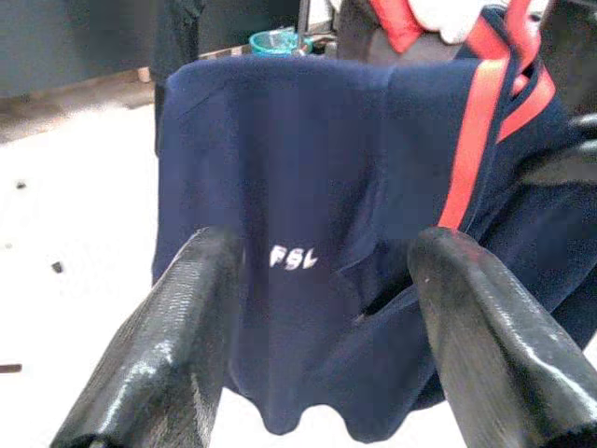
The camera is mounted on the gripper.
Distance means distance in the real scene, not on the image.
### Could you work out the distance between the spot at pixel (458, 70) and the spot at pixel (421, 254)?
around 5.1 inches

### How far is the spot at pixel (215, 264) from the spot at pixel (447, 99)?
around 6.4 inches

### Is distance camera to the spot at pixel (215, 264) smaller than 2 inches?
no

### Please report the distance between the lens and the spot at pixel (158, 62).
around 42.7 inches

